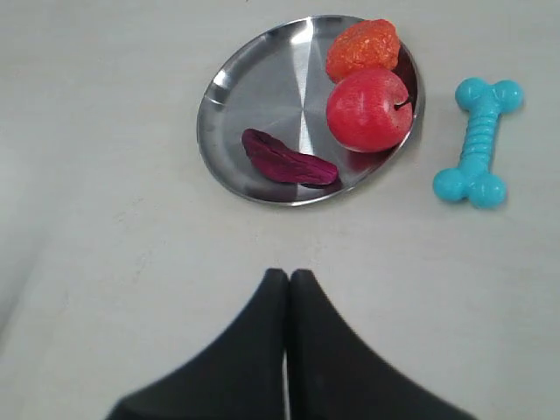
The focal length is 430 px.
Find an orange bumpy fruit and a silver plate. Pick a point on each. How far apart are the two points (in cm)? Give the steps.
Orange bumpy fruit: pixel (363, 47), depth ≈ 43.3 cm
Silver plate: pixel (263, 87), depth ≈ 53.4 cm
Difference in the image plane ≈ 10.5 cm
Depth difference = 53.4 − 43.3 = 10.1 cm
Total distance = √(difference in the image plane² + depth difference²) = √(10.5² + 10.1²) = 14.6 cm
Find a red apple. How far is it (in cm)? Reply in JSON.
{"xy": [368, 111], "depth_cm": 38.8}
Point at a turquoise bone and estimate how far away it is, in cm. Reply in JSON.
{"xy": [479, 143], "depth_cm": 39.6}
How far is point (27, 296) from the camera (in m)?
0.51
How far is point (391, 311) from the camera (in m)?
0.38
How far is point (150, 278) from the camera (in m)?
0.47
